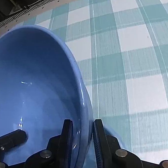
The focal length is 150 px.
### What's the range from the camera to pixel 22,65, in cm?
18.3 cm

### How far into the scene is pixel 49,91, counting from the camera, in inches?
7.4 in

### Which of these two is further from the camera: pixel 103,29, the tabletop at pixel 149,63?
pixel 103,29

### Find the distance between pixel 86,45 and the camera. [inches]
15.7 in

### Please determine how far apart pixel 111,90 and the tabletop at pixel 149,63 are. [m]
0.103 m

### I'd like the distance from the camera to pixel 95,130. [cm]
10.4 cm

